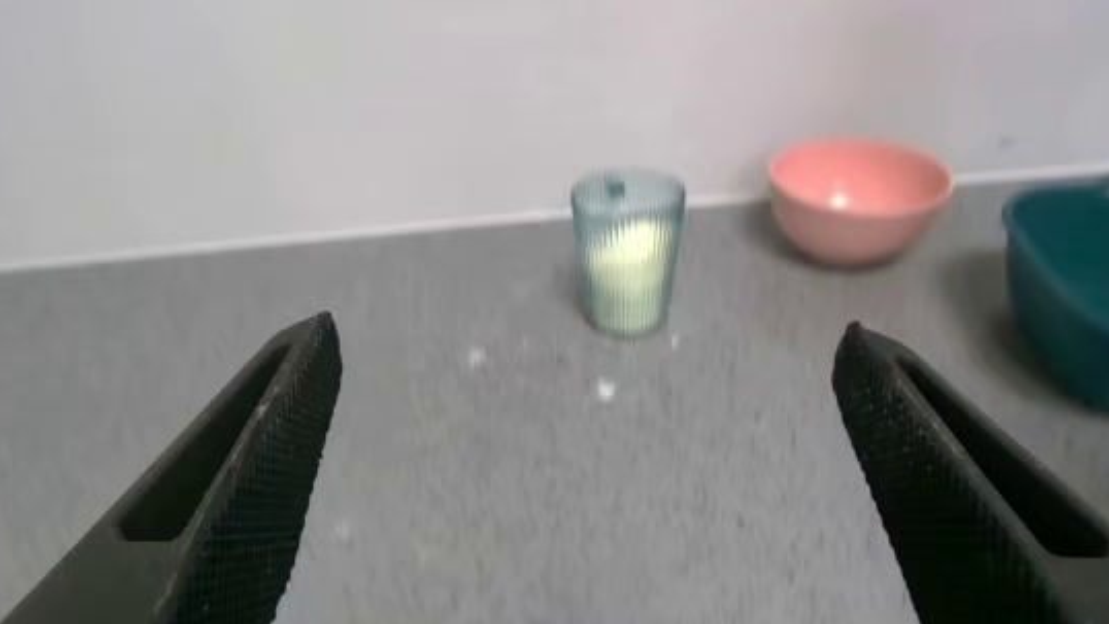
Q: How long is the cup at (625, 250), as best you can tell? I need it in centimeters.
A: Best guess, 12.9 centimeters.
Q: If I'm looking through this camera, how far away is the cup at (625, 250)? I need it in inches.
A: It's roughly 19.0 inches from the lens.
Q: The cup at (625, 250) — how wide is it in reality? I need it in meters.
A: Somewhere near 0.076 meters.
